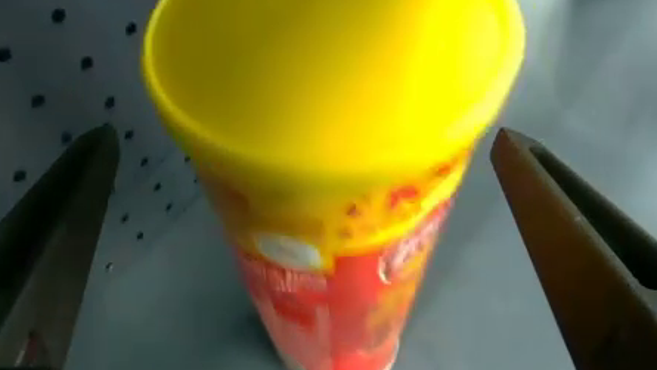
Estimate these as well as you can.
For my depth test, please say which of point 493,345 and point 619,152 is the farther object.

Point 619,152.

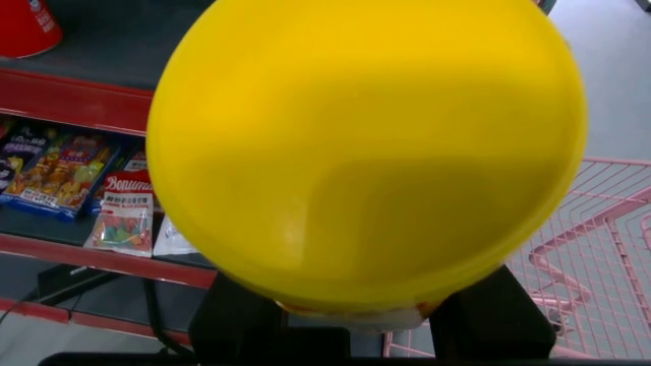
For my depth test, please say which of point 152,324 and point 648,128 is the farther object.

Point 648,128.

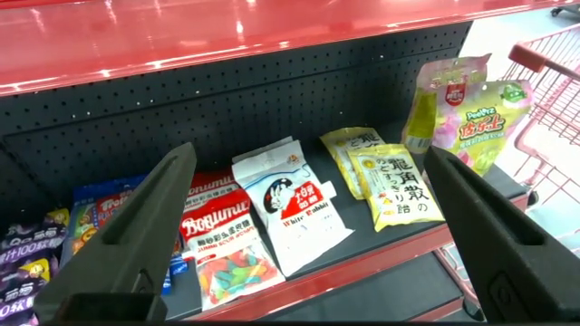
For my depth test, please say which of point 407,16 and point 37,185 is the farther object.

Point 37,185.

